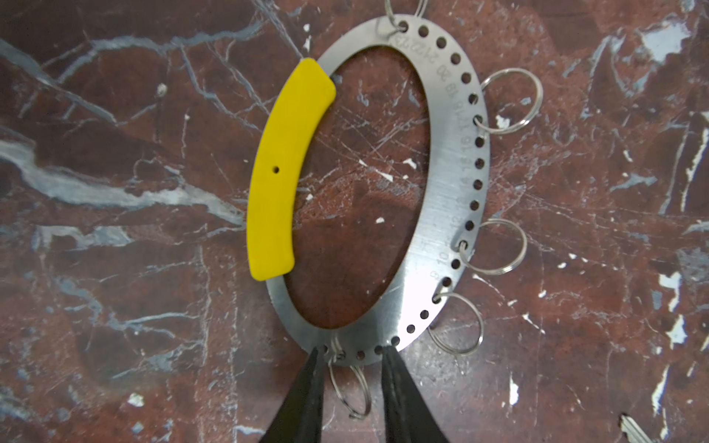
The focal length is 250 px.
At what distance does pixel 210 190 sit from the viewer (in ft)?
0.329

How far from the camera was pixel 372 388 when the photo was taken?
11.0cm

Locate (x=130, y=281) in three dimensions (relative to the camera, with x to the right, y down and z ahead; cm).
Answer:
(-9.0, 2.3, 10.1)

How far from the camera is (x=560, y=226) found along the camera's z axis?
0.110 meters

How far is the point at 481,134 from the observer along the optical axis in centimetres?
10.3

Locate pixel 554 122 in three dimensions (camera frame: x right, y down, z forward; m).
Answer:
(0.086, -0.039, 0.106)

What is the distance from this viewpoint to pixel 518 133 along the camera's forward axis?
0.347ft

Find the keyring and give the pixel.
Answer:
(441, 215)

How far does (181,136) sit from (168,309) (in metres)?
0.066

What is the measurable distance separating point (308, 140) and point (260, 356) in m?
0.087

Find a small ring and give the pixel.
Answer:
(349, 391)

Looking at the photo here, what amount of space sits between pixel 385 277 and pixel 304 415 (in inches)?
2.21

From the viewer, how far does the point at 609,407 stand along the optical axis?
11.8cm

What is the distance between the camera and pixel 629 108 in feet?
0.353

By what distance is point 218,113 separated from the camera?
9.8 centimetres
